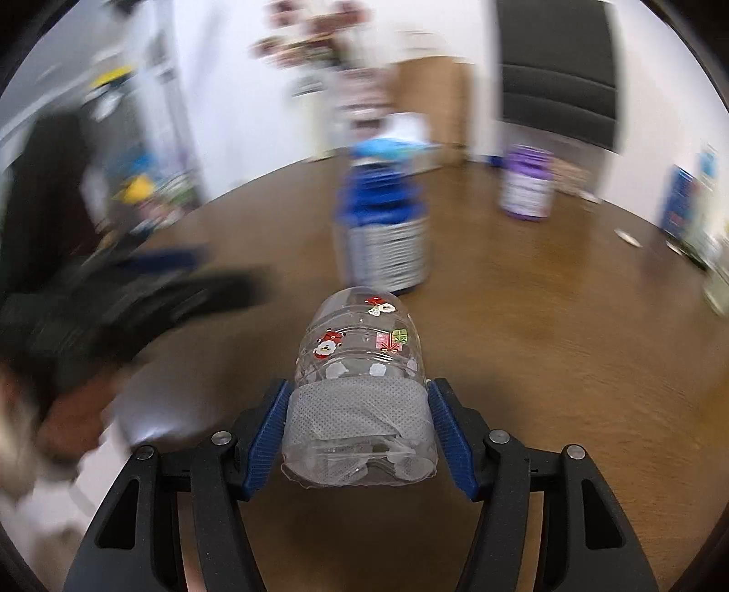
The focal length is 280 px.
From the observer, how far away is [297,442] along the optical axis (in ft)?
0.280

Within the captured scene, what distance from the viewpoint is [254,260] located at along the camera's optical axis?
29.9cm

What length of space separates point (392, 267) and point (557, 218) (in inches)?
12.48

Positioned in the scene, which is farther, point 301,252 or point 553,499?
point 301,252

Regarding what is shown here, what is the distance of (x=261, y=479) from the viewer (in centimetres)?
6.9

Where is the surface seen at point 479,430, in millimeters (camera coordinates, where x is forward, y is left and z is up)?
(76, -37, -38)

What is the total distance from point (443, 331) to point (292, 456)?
144mm

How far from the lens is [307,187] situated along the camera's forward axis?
1.557ft

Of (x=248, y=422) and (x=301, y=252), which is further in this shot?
(x=301, y=252)

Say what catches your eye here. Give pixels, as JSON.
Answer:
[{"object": "clear plastic cup", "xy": [360, 392]}]

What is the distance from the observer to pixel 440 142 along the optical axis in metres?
0.519

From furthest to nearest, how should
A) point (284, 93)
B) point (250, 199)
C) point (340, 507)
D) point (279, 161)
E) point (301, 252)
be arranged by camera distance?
point (279, 161) → point (284, 93) → point (250, 199) → point (301, 252) → point (340, 507)

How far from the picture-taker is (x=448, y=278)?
24.2 centimetres

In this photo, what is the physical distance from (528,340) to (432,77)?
60.0 cm

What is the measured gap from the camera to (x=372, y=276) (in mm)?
217

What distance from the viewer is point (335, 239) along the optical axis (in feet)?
1.030

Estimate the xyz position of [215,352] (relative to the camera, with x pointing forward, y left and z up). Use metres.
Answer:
(0.203, 0.117, -0.035)

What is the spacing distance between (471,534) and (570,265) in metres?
0.282
